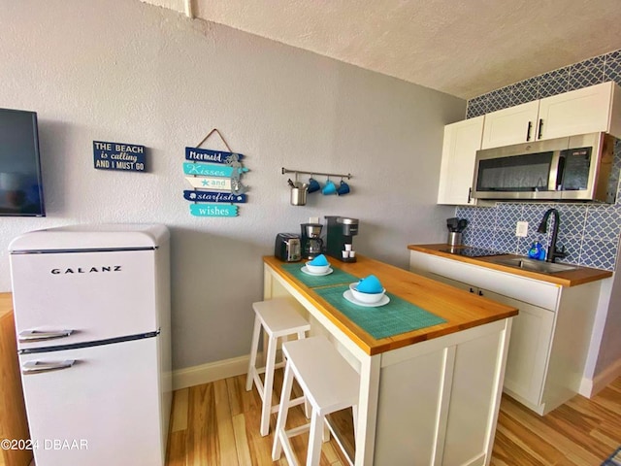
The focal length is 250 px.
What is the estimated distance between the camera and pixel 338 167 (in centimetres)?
205

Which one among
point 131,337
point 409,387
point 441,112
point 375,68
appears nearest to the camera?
point 409,387

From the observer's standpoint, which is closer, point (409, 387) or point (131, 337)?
point (409, 387)

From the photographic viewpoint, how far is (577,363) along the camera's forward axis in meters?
1.76

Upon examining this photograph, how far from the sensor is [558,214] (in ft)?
6.33

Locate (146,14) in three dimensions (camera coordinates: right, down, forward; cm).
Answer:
(-94, -125, 145)

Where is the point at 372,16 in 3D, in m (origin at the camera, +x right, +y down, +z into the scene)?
(0.35, -1.24, 1.46)

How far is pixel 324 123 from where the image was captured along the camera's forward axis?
6.42ft

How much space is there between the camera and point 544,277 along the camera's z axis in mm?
1533

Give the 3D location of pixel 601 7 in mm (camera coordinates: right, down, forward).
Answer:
(1518, -1179, 1328)

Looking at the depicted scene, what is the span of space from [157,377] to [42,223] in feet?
3.48

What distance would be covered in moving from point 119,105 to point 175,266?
3.24ft

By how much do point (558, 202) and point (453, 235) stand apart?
85 centimetres

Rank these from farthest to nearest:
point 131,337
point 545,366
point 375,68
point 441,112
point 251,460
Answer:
point 441,112 → point 375,68 → point 545,366 → point 251,460 → point 131,337

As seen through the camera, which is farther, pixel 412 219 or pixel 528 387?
pixel 412 219

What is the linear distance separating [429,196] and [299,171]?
141cm

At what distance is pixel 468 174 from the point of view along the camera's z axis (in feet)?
7.44

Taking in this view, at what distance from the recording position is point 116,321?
106 centimetres

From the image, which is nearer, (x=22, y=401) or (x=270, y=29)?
(x=22, y=401)

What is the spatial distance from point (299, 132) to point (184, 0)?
937 millimetres

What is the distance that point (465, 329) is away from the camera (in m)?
0.97

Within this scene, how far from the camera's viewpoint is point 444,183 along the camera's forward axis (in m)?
2.49

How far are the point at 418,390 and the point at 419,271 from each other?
1644 millimetres
